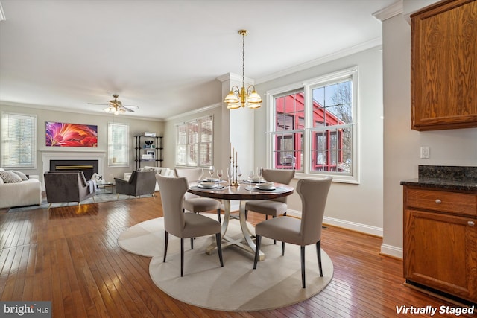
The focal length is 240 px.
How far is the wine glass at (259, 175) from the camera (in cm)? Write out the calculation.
Endpoints: (258, 166), (260, 183)
Real span ≈ 19.5 cm
Span in pixels = sqrt((260 - 258)^2 + (183 - 166)^2) = 17 px
Depth = focal length * real span / span in pixels = 240 * 19.5 / 17 = 275.3 cm
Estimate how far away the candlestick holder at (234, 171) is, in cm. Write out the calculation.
Endpoints: (233, 156), (233, 185)
Real span ≈ 36.9 cm
Span in pixels = 185 - 156 = 29 px
Depth = focal length * real span / span in pixels = 240 * 36.9 / 29 = 305.4 cm
